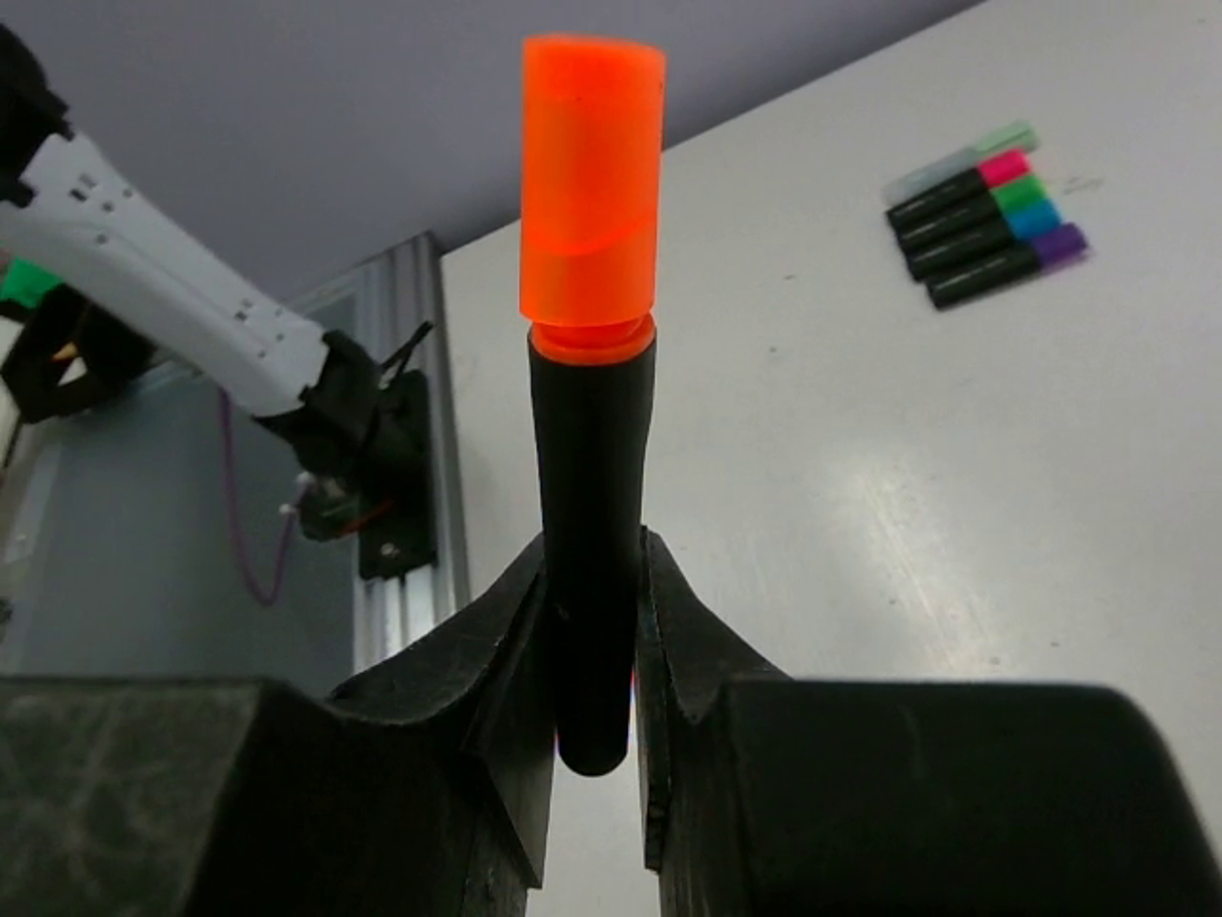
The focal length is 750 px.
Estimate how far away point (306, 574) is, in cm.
63.6
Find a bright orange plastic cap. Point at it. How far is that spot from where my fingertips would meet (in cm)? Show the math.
Where the fingertips would meet: pixel (598, 547), depth ≈ 14.9 cm
Bright orange plastic cap: pixel (592, 119), depth ≈ 7.9 cm
Forward = object depth - fingertip depth = 7.9 - 14.9 = -7.0 cm
Right of the fingertips ≈ 0.2 cm
Down from the fingertips ≈ -5.4 cm
Total distance = √(forward² + right² + down²) = √((-7.0)² + 0.2² + (-5.4)²) = 8.8 cm
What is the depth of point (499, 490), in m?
0.609
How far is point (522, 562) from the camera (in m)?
0.123
